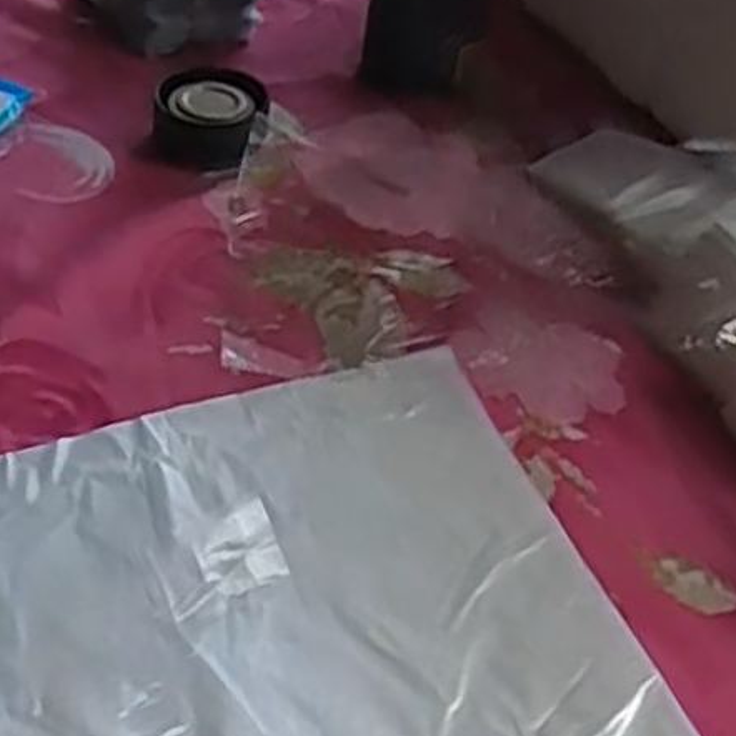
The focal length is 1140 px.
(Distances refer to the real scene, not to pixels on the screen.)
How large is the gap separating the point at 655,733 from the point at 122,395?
0.26m

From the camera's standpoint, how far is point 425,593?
468 millimetres

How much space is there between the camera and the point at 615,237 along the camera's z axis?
2.082 ft

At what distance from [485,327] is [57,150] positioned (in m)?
0.26

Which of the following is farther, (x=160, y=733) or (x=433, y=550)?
(x=433, y=550)

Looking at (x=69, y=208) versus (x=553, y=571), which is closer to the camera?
(x=553, y=571)

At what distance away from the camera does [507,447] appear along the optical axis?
53.5cm

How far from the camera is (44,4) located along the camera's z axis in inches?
28.82

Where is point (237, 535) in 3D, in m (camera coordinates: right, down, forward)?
(-0.053, 0.068, 0.461)

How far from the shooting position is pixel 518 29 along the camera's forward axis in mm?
701

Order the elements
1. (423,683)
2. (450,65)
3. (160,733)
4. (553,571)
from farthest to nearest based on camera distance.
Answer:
(450,65) → (553,571) → (423,683) → (160,733)

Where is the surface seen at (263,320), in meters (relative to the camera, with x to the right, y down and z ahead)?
(-0.052, -0.024, 0.569)

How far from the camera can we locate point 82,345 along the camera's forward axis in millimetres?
534

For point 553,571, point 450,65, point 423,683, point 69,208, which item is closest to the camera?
point 423,683

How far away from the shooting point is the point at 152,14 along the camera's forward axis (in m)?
0.69

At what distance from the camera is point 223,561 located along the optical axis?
1.485 ft

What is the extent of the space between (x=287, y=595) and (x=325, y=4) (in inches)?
18.74

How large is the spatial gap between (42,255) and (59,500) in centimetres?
15.7

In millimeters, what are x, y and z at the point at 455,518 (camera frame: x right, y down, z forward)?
(37, 64, 498)

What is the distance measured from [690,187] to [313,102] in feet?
0.76

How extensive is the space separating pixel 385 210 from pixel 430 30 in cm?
13.2

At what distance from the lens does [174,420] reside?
0.50 m

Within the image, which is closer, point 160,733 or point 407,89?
point 160,733
